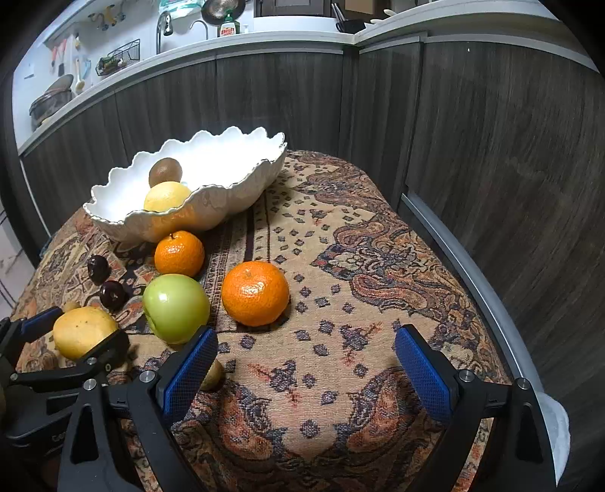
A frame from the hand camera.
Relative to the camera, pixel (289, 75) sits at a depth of 21.7 in.
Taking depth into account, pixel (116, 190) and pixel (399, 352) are 15.5 in apart.
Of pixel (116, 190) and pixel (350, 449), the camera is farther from pixel (116, 190).
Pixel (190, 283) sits 5.4 in from the camera.
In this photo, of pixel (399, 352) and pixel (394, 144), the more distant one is pixel (394, 144).
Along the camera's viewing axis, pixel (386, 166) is 19.5 in out.
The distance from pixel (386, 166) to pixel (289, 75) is 16.8 in.
